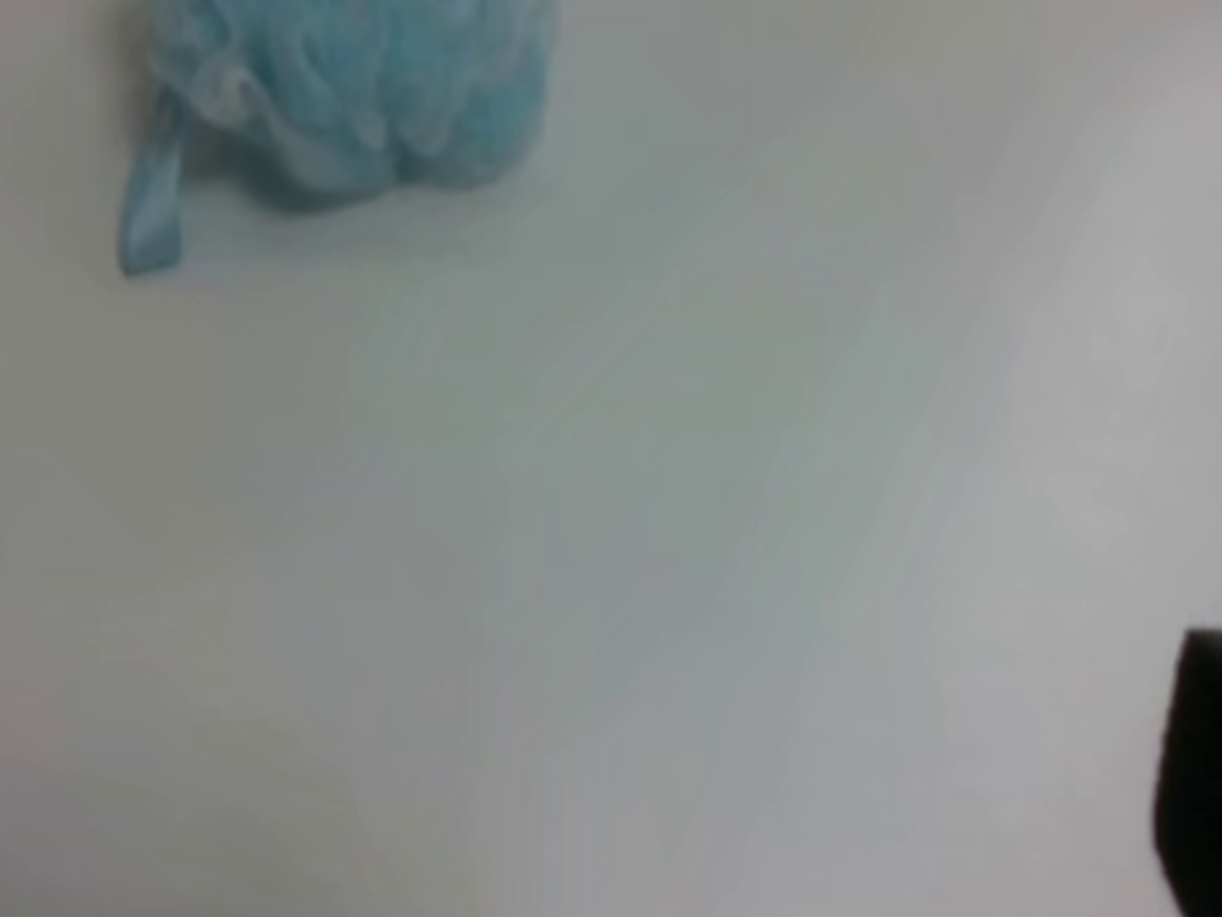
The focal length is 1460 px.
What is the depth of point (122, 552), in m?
0.40
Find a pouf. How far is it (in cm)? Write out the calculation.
Position in the image: (352, 15)
Opposite edges: (146, 56), (550, 56)
Span in the image = 550 − 146 = 404 px
Real span ≈ 11.4 cm
Distance from the camera = focal length × real span ÷ span in the image = 1460 × 11.4 ÷ 404 = 41.2 cm
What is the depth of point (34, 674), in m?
0.38
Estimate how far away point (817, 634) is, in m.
0.39
